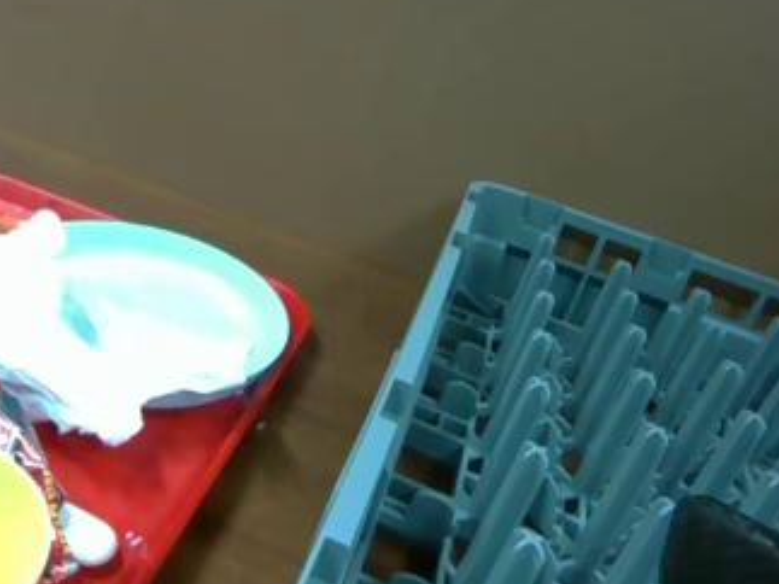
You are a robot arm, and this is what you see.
Does shifting the gripper rightward move it toward the red tray @ (143, 483)? Return a boolean.
False
Would 100 mm of travel straight ahead put the fingertips short of the red tray @ (143, 483)? Return a boolean.
True
